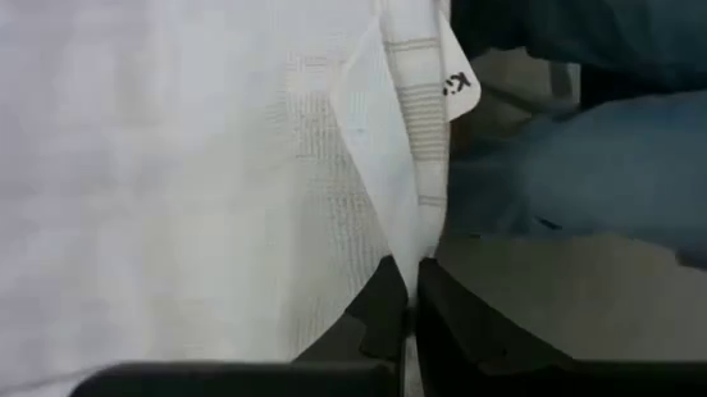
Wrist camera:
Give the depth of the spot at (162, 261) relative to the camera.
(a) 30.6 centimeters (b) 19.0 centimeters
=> b
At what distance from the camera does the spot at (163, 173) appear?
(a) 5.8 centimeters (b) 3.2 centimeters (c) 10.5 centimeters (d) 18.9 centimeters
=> d
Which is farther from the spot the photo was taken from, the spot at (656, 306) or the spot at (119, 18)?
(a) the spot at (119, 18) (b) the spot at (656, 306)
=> b
